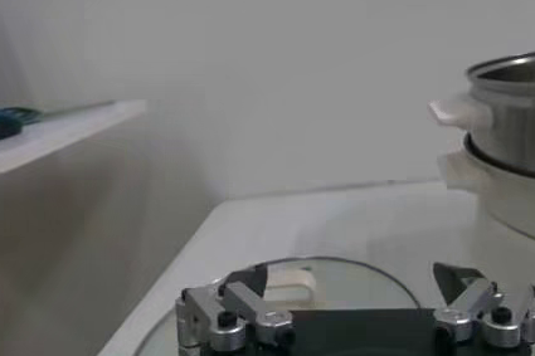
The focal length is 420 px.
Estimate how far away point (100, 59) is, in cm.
70.1
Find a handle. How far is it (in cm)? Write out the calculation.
Position in the image: (461, 112)
Edge pixels: (434, 114), (490, 110)
Span in pixels = sqrt((490 - 434)**2 + (114 - 110)**2) = 56 px
Actual span ~ 4.8 cm
Distance from the camera = focal length * actual span / span in pixels = 420 * 4.8 / 56 = 36.0 cm
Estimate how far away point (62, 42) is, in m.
0.695
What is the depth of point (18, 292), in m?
0.865
